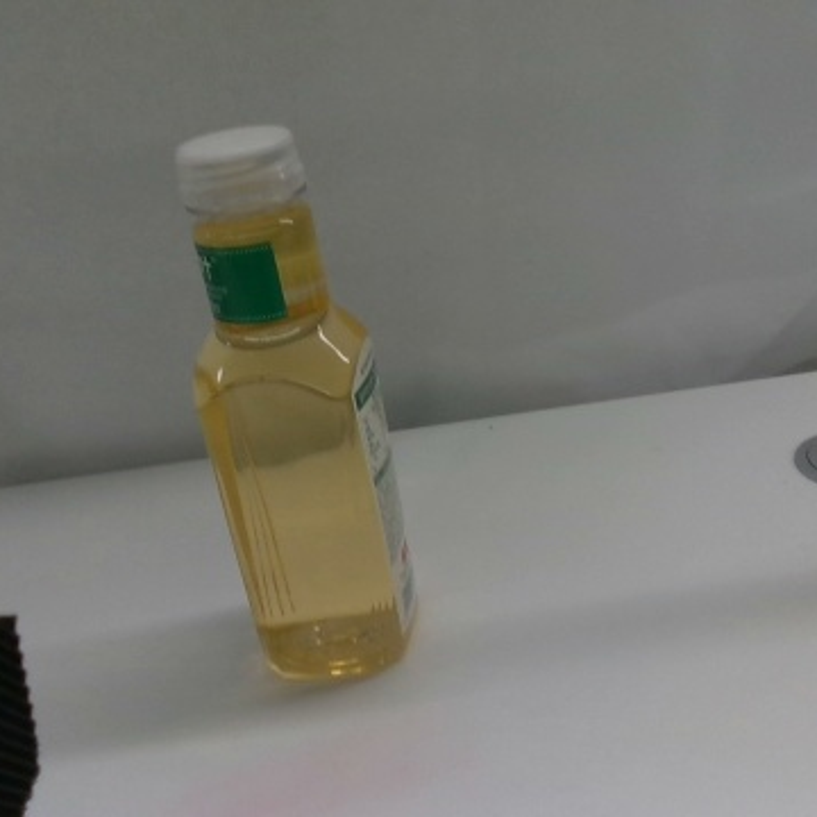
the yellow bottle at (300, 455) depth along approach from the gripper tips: 0.216 m.
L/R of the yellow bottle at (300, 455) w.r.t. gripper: Left.
